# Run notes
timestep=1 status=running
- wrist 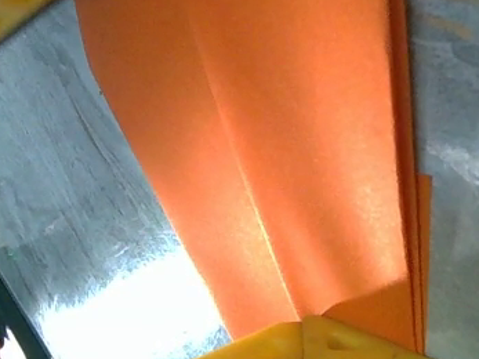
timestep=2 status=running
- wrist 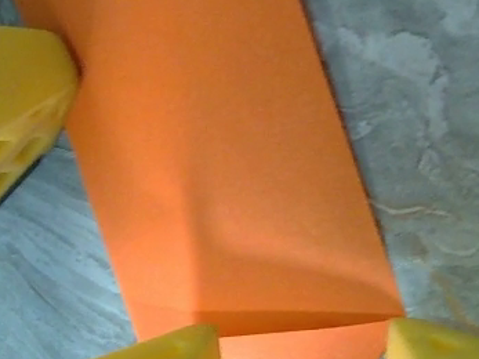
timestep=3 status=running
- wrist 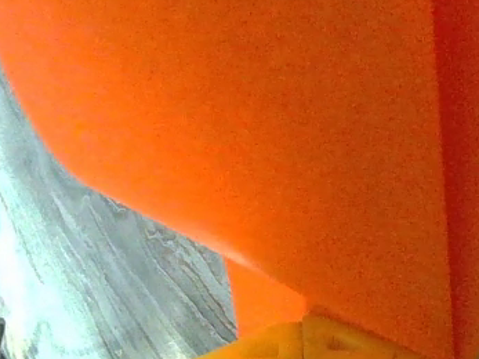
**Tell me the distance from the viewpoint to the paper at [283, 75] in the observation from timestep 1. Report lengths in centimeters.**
Somewhere near 7.7 cm.

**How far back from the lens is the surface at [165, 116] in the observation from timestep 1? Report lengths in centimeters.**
Depth: 11.2 cm.

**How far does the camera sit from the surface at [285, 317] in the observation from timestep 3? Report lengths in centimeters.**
About 10.0 cm from the camera.

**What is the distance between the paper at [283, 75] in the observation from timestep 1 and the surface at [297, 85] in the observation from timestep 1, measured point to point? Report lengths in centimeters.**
0.3 cm

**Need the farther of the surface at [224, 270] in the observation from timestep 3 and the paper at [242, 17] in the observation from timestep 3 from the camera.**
the surface at [224, 270] in the observation from timestep 3

